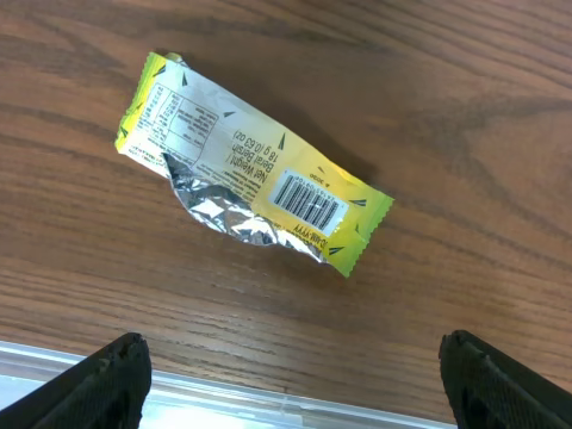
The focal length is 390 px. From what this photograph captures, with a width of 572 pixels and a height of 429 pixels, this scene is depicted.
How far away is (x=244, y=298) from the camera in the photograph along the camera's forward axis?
194mm

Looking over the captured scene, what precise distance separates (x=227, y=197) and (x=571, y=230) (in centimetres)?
18.5

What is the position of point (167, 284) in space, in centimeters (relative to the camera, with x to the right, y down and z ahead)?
(-5.9, 3.4, 19.2)

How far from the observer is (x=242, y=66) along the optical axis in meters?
0.195

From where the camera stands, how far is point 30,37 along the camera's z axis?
18.9cm

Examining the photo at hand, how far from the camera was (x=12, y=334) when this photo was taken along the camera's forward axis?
187 mm

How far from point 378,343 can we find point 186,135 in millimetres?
139

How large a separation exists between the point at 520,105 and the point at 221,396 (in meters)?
0.217

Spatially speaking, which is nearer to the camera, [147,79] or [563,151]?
[147,79]

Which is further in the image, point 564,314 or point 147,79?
point 564,314

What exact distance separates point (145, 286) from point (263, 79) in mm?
119

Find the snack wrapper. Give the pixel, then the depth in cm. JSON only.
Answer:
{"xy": [248, 179], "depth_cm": 16.9}

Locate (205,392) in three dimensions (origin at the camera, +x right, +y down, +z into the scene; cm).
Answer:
(-4.0, 8.8, 19.0)

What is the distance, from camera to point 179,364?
0.630ft

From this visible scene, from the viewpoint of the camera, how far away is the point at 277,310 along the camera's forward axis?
19.5 cm

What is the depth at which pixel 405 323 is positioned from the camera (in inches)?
7.84

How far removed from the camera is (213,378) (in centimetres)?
19.3
